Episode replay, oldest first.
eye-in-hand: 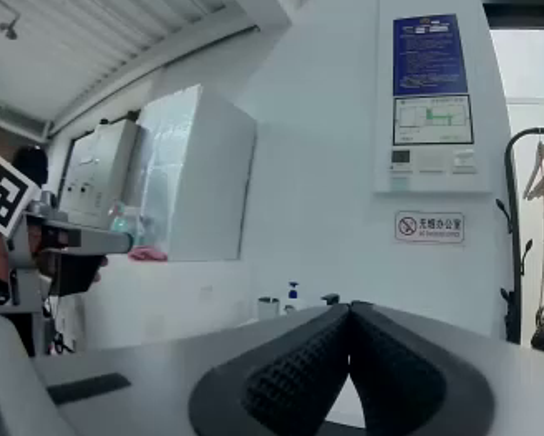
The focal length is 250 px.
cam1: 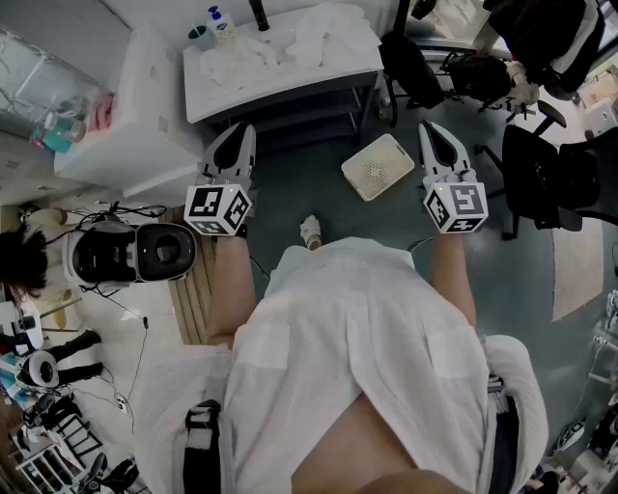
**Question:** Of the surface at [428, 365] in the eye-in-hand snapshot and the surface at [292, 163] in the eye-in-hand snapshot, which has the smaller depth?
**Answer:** The surface at [428, 365] in the eye-in-hand snapshot.

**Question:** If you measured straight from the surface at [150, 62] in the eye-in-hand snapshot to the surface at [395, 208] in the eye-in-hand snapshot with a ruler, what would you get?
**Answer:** 235.3 centimeters.

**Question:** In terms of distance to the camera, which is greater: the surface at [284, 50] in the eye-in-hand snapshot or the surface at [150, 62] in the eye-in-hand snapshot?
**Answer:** The surface at [150, 62] in the eye-in-hand snapshot.

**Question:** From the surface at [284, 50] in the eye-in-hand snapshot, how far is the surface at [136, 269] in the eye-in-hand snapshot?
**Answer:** 126.6 centimeters.

